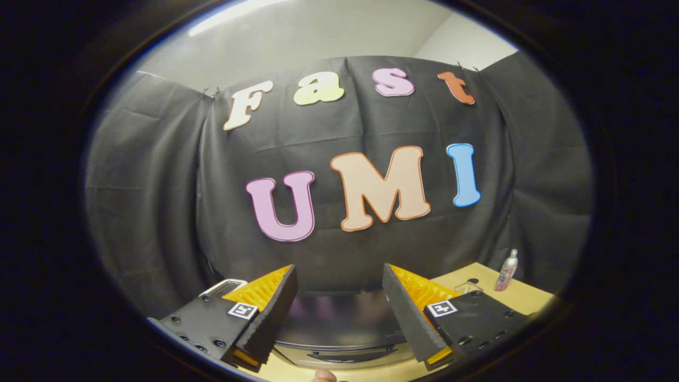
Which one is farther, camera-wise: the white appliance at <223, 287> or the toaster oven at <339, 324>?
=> the white appliance
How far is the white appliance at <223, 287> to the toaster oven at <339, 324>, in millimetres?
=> 427 millimetres
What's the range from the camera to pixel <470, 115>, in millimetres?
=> 607 millimetres
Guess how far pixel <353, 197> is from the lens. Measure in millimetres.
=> 616 millimetres
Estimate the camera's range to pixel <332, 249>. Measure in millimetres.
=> 622 millimetres
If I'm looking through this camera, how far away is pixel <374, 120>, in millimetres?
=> 624 millimetres
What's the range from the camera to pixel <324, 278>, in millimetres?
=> 624 millimetres
